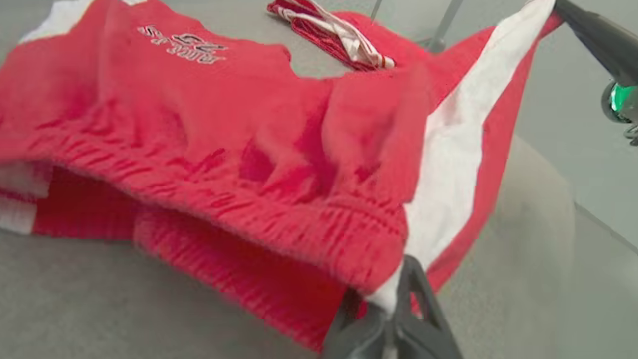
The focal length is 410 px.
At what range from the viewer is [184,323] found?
19.1 cm

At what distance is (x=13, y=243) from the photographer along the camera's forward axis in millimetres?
195

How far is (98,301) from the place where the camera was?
186mm

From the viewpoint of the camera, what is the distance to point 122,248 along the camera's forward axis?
21.1 centimetres

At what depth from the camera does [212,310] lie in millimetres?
201

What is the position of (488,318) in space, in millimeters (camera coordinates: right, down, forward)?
(115, 95, 258)

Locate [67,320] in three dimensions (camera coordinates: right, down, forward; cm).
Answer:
(-10.0, 5.7, 17.5)

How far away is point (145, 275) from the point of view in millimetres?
203

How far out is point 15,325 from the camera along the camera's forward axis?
0.167 m

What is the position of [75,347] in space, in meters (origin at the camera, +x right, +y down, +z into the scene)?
(-0.094, 0.065, 0.167)

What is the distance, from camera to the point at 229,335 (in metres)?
0.194

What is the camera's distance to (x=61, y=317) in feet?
0.574
